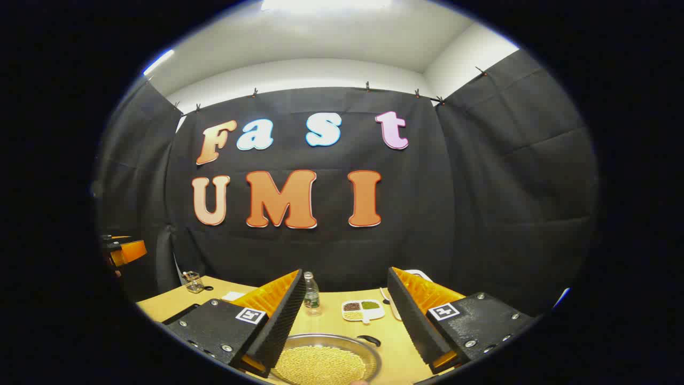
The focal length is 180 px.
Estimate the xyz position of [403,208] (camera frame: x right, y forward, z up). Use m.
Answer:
(0.299, 0.815, -0.070)

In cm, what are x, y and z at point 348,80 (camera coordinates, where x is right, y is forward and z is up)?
(3.9, 105.0, 103.3)

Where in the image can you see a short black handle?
(370, 339)

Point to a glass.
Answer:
[193, 282]

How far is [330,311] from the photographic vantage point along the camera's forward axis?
1.636 feet

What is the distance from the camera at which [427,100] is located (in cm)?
98.9

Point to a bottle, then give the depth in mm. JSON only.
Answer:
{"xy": [311, 294], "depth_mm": 468}

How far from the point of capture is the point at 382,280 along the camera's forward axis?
2.485 feet

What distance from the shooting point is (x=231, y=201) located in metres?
0.74

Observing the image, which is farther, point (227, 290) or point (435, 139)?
point (435, 139)

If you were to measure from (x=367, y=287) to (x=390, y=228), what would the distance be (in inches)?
14.44

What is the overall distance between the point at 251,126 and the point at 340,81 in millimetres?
789

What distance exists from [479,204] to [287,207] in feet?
3.24

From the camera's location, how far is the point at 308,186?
786 millimetres

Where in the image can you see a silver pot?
(320, 364)

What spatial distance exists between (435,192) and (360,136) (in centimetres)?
53.5

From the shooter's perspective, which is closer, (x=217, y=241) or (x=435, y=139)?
(x=217, y=241)

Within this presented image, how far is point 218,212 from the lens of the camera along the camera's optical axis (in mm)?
716

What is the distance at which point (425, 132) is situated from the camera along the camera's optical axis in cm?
91.4

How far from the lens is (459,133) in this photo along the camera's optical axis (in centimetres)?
83.0
